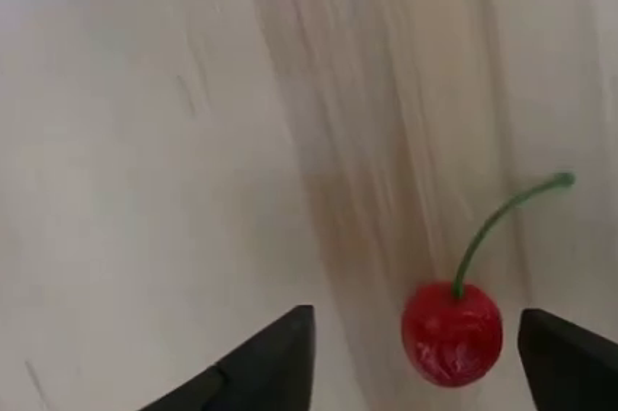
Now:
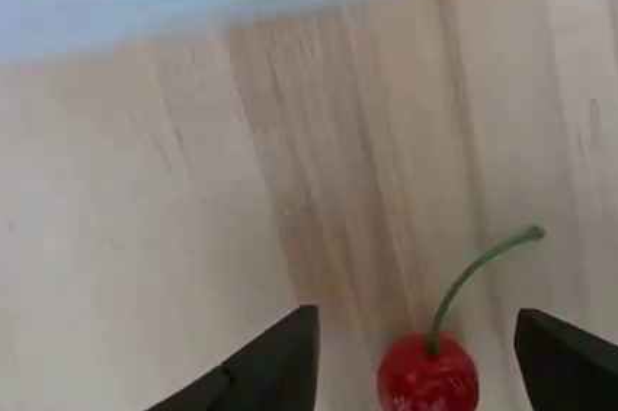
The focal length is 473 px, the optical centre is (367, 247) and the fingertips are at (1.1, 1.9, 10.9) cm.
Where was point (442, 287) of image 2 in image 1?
[466, 234]
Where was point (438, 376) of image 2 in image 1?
[462, 321]
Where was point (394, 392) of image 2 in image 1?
[418, 337]
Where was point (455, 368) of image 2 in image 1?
[480, 312]
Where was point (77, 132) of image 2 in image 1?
[100, 73]
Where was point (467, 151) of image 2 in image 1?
[496, 89]
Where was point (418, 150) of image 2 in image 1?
[444, 87]
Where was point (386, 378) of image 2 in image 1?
[409, 323]
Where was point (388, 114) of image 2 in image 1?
[415, 49]
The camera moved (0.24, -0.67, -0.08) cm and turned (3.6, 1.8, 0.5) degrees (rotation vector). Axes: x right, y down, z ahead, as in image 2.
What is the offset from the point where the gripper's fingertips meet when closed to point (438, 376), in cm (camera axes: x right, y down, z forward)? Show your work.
In image 1: (462, 321)
Lens distortion: small
Without the rotation = (462, 321) rotated by (-3.6, -1.8, -0.5) degrees = (448, 350)
Shift in y = 350 − 376 = -26 px
Pixels from centre = 350 − 247 = 103 px
Depth = (focal length × move down − pixels from centre × move ahead) / shift = (473 × (-0.67) − 103 × (-0.08)) / (-26) = (-316.91 − (-8.24)) / (-26) = -308.67 / (-26) = 11.9 cm
Right of the camera = (x − centre x) × depth / focal length = (438 − 367) × 11.9 / 473 = 1.8 cm
Down from the camera = (y − centre y) × depth / focal length = (376 − 247) × 11.9 / 473 = 3.2 cm
From the fingertips = (right, down, depth) − fingertips = (1.8, 3.2, 11.9) − (1.1, 1.9, 10.9) = (0.7, 1.3, 1.0) cm
Between the fingers? maybe
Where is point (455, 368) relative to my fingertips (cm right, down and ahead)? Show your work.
In image 1: (480, 312)
Lens distortion: small
Without the rotation = (480, 312) rotated by (-3.6, -1.8, -0.5) degrees = (466, 341)
Shift in y = 341 − 368 = -27 px
Pixels from centre = 341 − 247 = 94 px
Depth = (focal length × move down − pixels from centre × move ahead) / shift = (473 × (-0.67) − 94 × (-0.08)) / (-27) = (-316.91 − (-7.52)) / (-27) = -309.39 / (-27) = 11.5 cm
Right of the camera = (x − centre x) × depth / focal length = (455 − 367) × 11.5 / 473 = 2.1 cm
Down from the camera = (y − centre y) × depth / focal length = (368 − 247) × 11.5 / 473 = 2.9 cm
From the fingertips = (right, down, depth) − fingertips = (2.1, 2.9, 11.5) − (1.1, 1.9, 10.9) = (1.0, 1.0, 0.6) cm
Between the fingers? maybe
